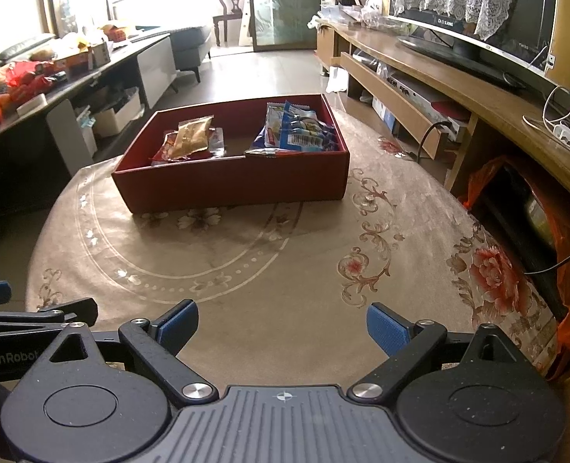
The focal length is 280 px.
| the red box at (239, 181) camera range | 12.3in |
| pixel (276, 34) distance from viewpoint | 89.5in |
